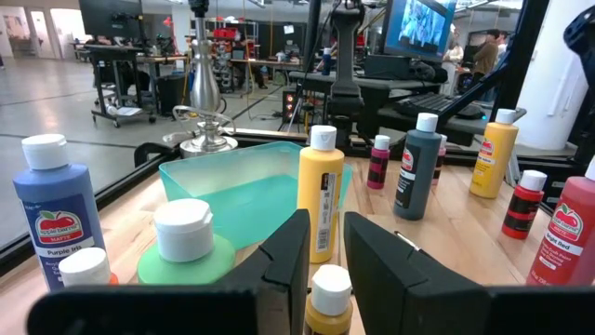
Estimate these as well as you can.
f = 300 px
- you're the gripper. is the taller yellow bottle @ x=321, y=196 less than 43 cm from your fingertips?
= yes
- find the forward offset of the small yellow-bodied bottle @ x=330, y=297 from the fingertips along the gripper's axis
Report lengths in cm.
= 5.4
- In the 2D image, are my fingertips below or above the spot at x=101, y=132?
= below
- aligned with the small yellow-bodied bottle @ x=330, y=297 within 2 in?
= no
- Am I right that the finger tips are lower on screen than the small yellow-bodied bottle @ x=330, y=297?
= no
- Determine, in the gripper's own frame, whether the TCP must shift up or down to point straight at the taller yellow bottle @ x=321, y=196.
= down
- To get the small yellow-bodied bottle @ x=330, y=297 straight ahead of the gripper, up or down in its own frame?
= down
